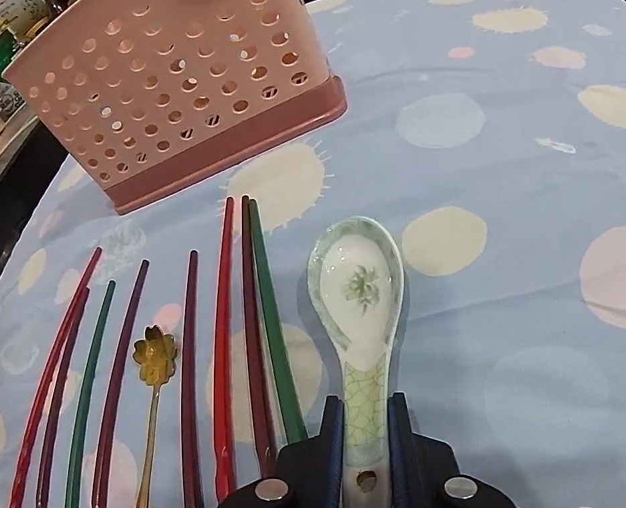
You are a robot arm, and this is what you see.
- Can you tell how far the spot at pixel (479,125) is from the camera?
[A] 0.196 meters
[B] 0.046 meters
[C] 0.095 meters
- A
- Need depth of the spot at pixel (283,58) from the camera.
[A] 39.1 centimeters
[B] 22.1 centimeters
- B
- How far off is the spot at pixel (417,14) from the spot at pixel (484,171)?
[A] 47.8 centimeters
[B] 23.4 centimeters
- B
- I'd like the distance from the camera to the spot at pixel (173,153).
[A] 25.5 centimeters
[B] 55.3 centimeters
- A
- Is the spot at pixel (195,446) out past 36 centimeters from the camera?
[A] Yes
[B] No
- B
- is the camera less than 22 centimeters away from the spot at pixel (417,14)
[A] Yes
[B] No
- B
